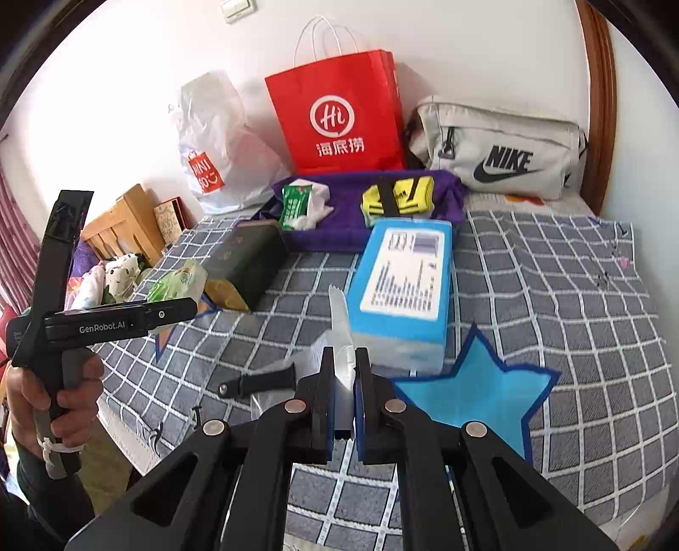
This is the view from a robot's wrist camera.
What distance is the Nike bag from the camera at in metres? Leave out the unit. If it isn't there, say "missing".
0.34

